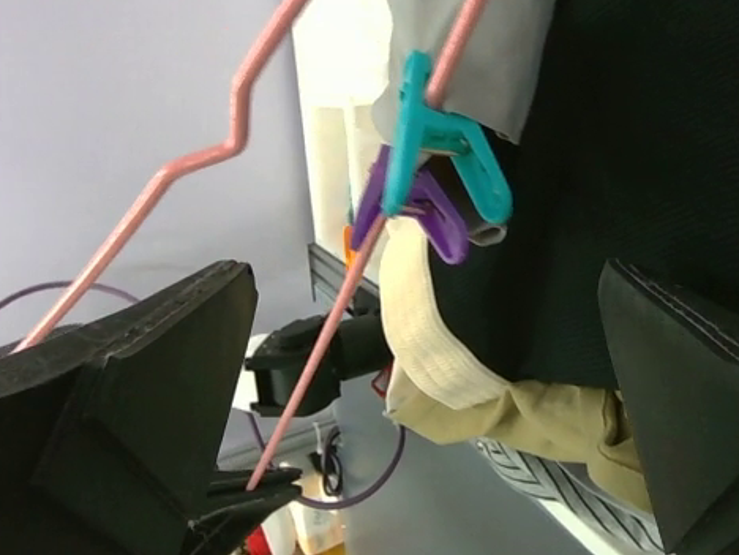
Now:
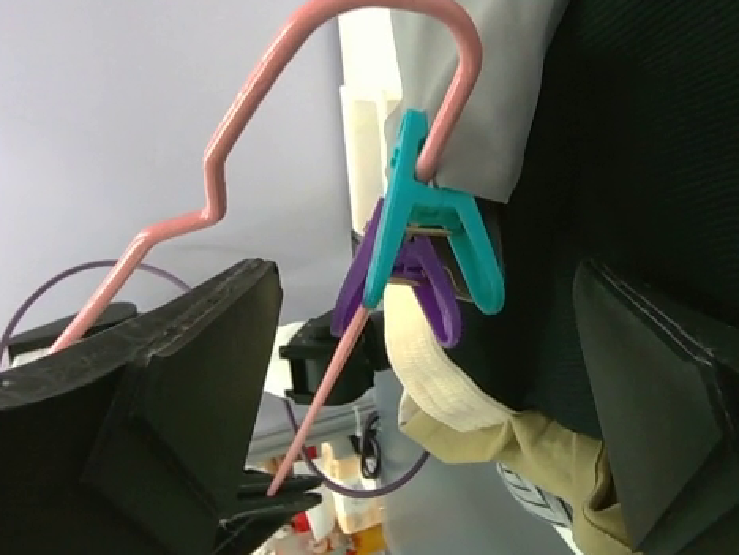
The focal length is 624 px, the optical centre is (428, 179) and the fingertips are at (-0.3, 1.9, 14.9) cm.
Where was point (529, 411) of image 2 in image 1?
[526, 381]
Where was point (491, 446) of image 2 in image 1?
[487, 421]
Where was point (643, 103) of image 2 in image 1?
[645, 70]
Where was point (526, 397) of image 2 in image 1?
[521, 369]
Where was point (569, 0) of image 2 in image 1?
out of view
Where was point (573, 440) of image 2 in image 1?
[577, 395]
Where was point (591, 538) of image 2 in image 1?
[607, 470]
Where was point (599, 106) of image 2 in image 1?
[602, 78]
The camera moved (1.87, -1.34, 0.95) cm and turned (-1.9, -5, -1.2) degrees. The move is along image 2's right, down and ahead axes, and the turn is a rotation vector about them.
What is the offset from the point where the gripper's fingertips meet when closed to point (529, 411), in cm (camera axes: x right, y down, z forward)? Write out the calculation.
In image 1: (526, 381)
Lens distortion: small
Corrected for the turn = (526, 381) rotated by (1.9, 5, 1.2) degrees = (577, 364)
Disparity in x = 577 − 529 = 48 px
Pixels from centre = 577 − 428 = 149 px
Depth = (focal length × move right − pixels from centre × move ahead) ÷ disparity = (624 × 1.87 − 149 × 0.95) ÷ 48 = (1166.88 − 141.55) ÷ 48 = 1025.33 ÷ 48 = 21.4 cm
Right of the camera = (x − centre x) × depth ÷ focal length = (529 − 428) × 21.4 ÷ 624 = 3.5 cm
Down from the camera = (y − centre y) × depth ÷ focal length = (411 − 179) × 21.4 ÷ 624 = 8.0 cm
Offset = (right, down, depth) − fingertips = (3.5, 8.0, 21.4) − (-0.3, 1.9, 14.9) = (3.8, 6.1, 6.5) cm
Would the fingertips close on that exact spot? no
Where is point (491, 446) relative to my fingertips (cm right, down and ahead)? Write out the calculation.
In image 1: (487, 421)
Lens distortion: small
Corrected for the turn = (487, 421) rotated by (1.9, 5, 1.2) degrees = (537, 402)
Disparity in x = 537 − 491 = 46 px
Pixels from centre = 537 − 428 = 109 px
Depth = (focal length × move right − pixels from centre × move ahead) ÷ disparity = (624 × 1.87 − 109 × 0.95) ÷ 46 = (1166.88 − 103.55) ÷ 46 = 1063.33 ÷ 46 = 23.1 cm
Right of the camera = (x − centre x) × depth ÷ focal length = (491 − 428) × 23.1 ÷ 624 = 2.3 cm
Down from the camera = (y − centre y) × depth ÷ focal length = (446 − 179) × 23.1 ÷ 624 = 9.9 cm
Offset = (right, down, depth) − fingertips = (2.3, 9.9, 23.1) − (-0.3, 1.9, 14.9) = (2.6, 8.0, 8.2) cm
Would the fingertips close on that exact spot? no
